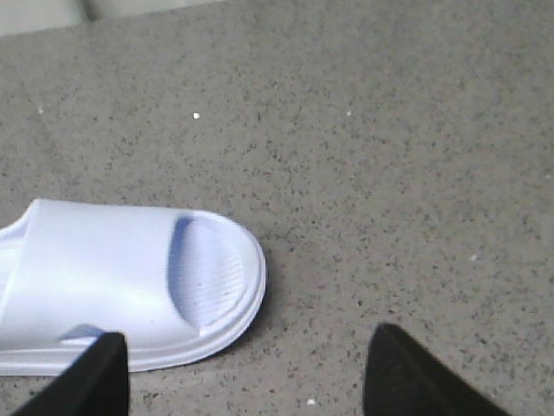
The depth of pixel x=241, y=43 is 0.494m.
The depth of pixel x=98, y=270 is 0.281m.
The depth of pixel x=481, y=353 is 0.278m.
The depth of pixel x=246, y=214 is 0.359m.
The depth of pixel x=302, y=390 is 0.276m.
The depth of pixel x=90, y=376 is 0.091m.
